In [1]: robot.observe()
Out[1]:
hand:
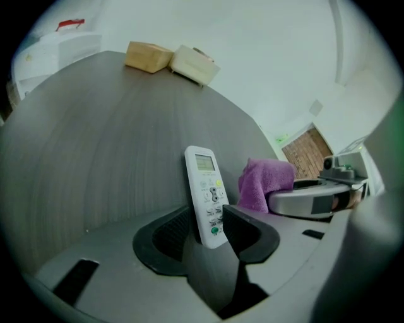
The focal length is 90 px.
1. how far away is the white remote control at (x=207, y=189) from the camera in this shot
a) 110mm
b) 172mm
a) 110mm
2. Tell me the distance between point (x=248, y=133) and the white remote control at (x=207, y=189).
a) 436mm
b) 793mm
a) 436mm
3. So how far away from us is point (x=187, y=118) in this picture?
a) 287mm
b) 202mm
b) 202mm
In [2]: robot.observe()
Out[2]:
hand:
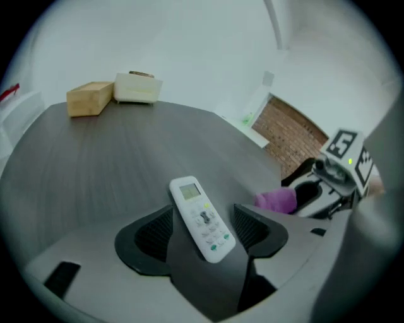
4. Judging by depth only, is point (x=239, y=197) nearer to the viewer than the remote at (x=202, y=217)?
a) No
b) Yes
a) No
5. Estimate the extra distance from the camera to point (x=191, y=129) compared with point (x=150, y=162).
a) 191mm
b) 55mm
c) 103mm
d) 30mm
a) 191mm
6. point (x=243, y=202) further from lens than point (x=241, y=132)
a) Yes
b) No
b) No
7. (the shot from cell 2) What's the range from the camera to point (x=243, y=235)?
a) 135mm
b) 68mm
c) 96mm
b) 68mm
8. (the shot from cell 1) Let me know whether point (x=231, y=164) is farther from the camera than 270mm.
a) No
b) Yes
a) No
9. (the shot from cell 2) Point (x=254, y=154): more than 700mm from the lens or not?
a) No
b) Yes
a) No
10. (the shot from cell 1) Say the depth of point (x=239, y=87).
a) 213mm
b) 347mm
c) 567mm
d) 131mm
c) 567mm
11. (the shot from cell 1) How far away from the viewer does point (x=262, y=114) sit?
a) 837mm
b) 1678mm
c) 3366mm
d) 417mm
a) 837mm
